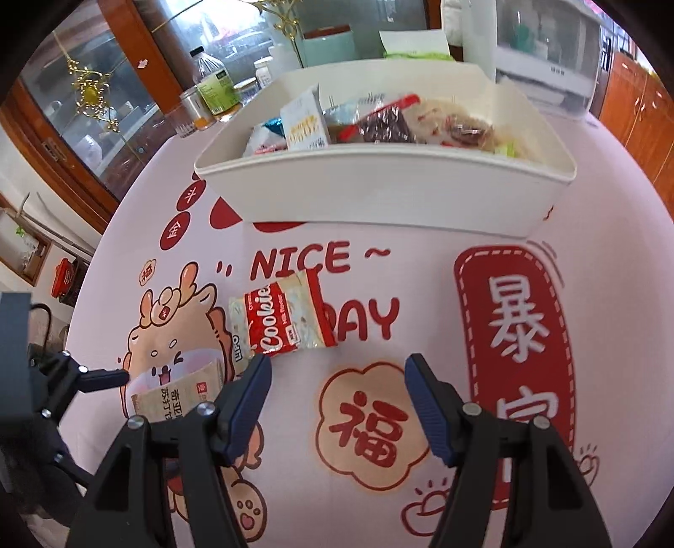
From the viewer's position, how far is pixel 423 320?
17.9 cm

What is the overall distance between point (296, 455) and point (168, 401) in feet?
0.40

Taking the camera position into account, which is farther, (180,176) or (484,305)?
(180,176)

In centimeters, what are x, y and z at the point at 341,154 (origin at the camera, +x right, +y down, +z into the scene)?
(0.2, -8.8, 15.0)

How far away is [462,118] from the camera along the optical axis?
20.1cm

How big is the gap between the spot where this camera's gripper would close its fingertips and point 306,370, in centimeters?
6.1

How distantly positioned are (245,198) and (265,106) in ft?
0.53

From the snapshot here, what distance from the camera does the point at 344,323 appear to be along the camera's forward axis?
0.19m

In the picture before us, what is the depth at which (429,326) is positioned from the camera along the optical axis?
6.94 inches

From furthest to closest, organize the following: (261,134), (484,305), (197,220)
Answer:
(197,220) > (261,134) > (484,305)

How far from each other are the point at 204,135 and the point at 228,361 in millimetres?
513

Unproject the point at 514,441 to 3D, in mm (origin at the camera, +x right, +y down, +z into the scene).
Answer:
(59, 50, 60)

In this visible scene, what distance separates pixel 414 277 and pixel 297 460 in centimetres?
16.4

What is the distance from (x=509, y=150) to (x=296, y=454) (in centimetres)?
29.6

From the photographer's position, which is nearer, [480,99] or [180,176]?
[480,99]

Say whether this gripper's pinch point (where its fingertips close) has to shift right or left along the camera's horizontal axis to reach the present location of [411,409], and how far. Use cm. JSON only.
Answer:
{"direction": "right", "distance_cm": 4.8}

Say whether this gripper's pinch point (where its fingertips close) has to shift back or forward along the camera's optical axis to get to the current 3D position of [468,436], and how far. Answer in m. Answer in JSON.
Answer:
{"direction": "back", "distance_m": 0.063}

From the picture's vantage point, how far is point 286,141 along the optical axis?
22.5 centimetres

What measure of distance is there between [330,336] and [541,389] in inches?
6.54

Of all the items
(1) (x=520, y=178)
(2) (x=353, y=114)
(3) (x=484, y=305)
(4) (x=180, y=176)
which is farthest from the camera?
(4) (x=180, y=176)

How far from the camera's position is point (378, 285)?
0.651ft

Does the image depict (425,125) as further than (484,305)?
Yes

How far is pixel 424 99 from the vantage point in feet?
0.90

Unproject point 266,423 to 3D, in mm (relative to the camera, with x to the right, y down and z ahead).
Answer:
(-54, 99, 169)

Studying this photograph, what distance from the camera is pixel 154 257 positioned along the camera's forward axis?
28.2cm

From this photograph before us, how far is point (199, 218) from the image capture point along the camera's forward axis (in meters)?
0.29

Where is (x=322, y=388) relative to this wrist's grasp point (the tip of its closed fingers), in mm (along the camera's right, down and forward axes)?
(-12, 33, 44)
